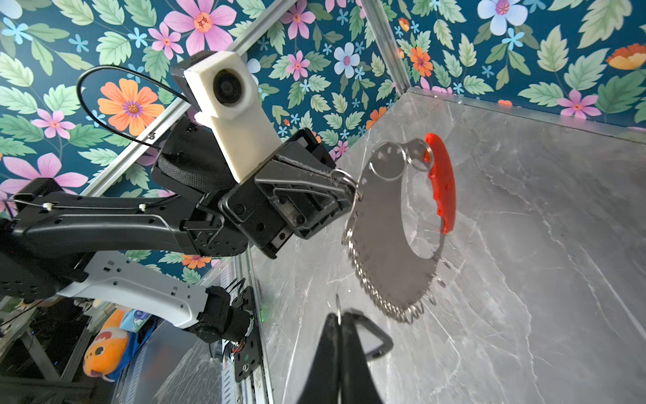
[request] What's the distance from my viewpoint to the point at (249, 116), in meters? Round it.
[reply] 0.17 meters
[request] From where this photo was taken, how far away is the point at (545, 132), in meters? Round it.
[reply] 0.42 meters
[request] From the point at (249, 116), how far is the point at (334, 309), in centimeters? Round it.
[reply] 39 centimeters
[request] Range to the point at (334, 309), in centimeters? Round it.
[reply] 45 centimeters
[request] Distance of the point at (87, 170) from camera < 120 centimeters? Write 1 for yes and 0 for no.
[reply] 1
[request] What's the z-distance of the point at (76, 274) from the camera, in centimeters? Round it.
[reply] 30 centimeters
